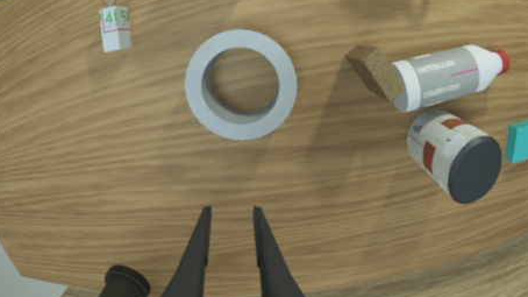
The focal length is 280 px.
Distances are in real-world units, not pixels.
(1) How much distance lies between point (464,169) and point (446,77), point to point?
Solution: about 9.5 centimetres
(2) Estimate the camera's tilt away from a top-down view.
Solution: about 22°
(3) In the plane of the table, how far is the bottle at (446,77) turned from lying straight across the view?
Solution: about 16°
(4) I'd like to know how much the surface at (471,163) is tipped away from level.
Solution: about 0°
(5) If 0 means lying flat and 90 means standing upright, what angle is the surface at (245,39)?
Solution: about 0°
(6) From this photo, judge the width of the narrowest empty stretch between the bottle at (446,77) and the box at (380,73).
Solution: about 0.7 centimetres
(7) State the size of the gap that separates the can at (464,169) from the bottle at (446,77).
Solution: about 1.5 centimetres
